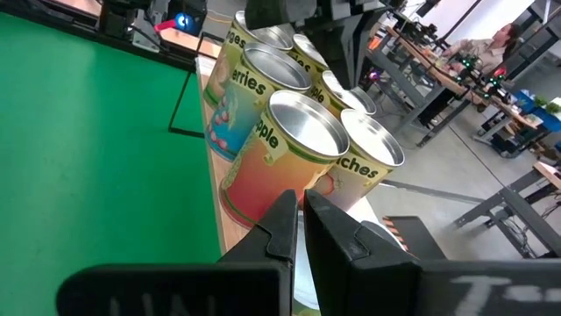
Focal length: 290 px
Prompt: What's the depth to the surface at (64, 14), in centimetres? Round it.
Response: Somewhere near 55 cm.

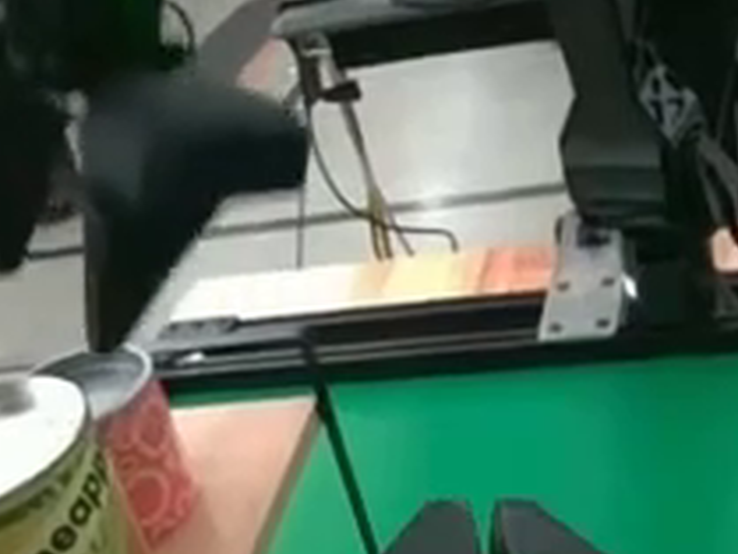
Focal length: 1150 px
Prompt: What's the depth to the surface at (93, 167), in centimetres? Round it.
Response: Somewhere near 34 cm.

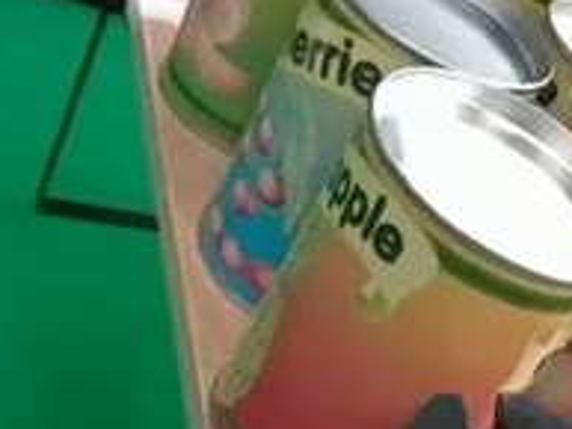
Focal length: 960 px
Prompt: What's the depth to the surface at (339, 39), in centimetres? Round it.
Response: Somewhere near 25 cm.

